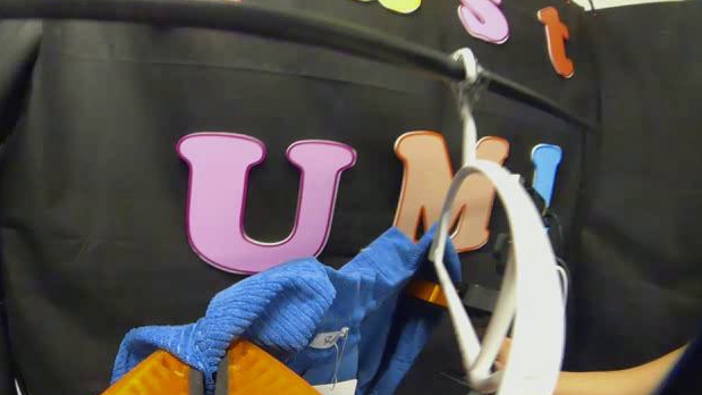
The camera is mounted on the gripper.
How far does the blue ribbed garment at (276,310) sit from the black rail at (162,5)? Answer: 141 mm
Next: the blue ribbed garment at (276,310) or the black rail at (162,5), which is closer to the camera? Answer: the black rail
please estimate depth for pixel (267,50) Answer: 572 mm
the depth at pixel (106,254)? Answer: 506 mm
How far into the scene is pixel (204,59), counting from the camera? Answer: 533 mm
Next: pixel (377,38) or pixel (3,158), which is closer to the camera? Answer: pixel (377,38)
